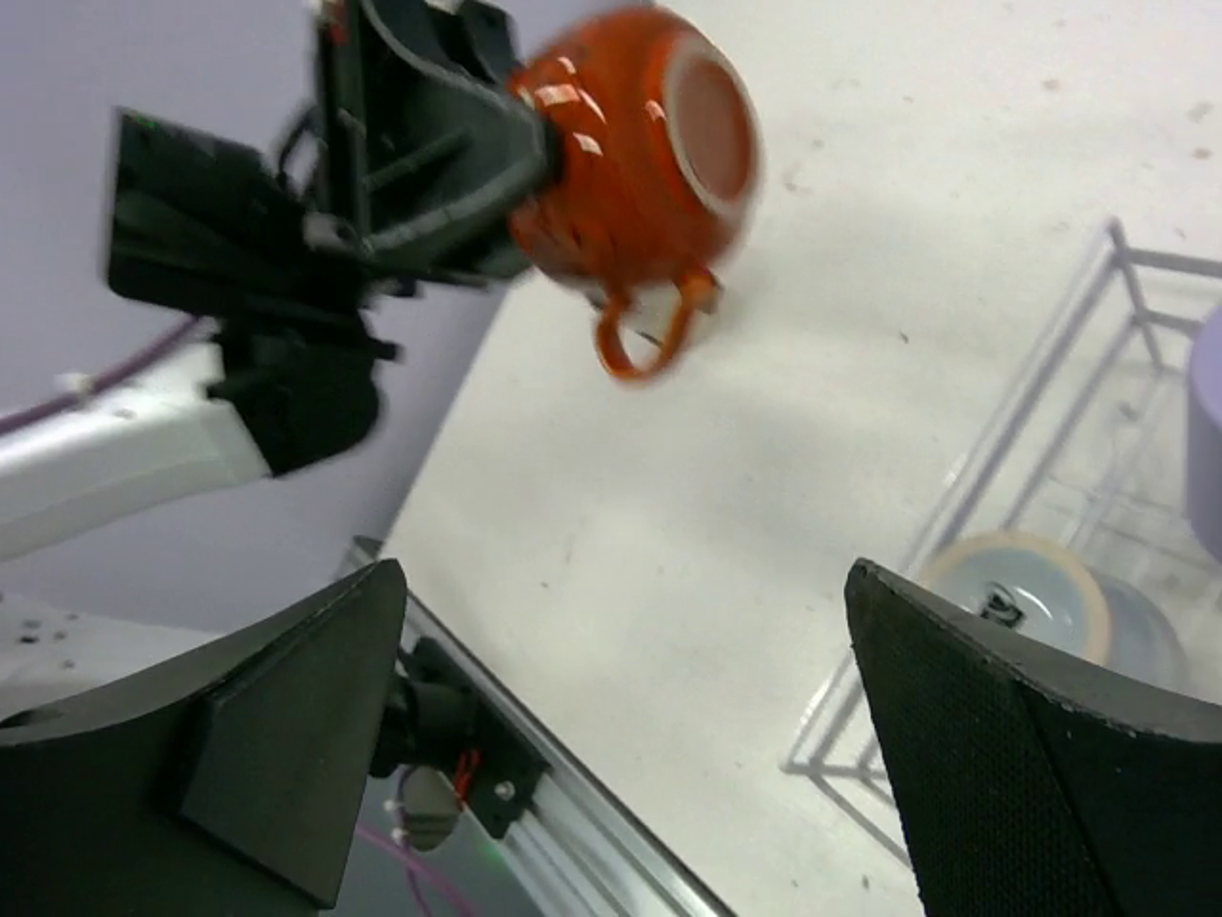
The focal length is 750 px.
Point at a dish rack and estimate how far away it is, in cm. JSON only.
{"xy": [1075, 463], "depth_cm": 39.0}
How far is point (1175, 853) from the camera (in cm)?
6.2
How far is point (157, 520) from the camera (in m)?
0.695
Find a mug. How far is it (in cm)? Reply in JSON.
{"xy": [646, 106], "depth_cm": 19.3}
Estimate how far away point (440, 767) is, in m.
0.585
